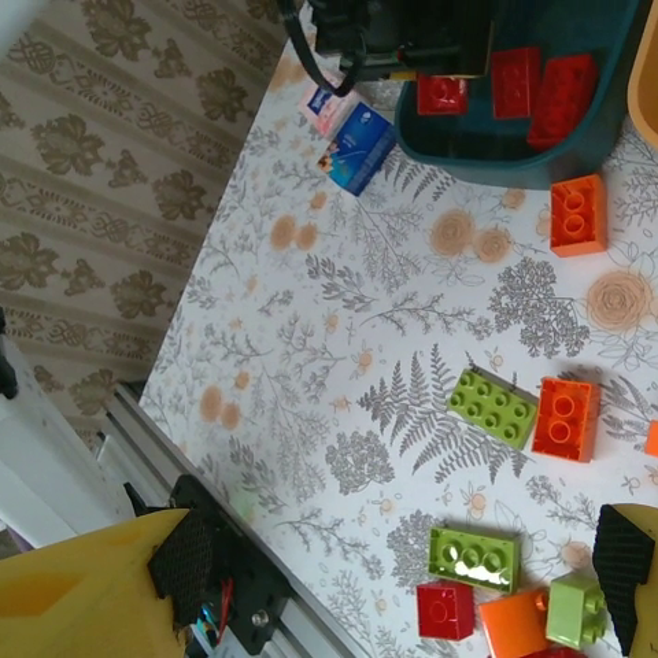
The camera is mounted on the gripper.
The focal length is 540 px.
Tell the distance of the fingers tips to the orange lego near <577, 215>. (Unit: inches) Roughly is fine. Tell me briefly.

approx 12 in

